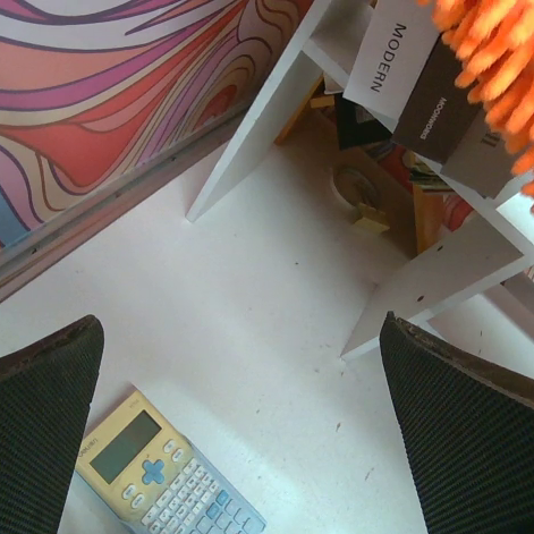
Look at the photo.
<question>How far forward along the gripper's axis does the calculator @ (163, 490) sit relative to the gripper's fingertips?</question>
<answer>Estimated 10 mm.</answer>
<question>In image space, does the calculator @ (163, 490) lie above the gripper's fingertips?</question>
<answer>No.</answer>
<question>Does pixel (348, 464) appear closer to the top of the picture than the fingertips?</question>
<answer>No.</answer>
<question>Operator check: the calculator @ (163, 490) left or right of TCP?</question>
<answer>left</answer>
